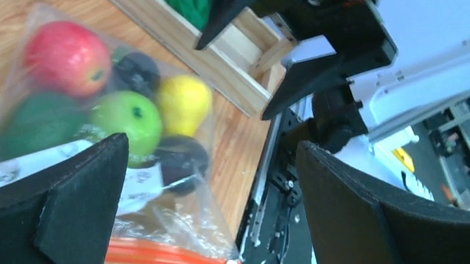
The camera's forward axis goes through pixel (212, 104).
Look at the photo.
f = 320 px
[request] Give me the position of the yellow pear, taking the gripper's closed fingertip point as the reference, in millimeters along the camera axes (x right, y down, z forward).
[reply] (-31, -26, 224)
[request] With axes x right, y down, z forward, give the vector in millimeters that goes from the camera to the white label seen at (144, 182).
[reply] (-54, 63, 255)
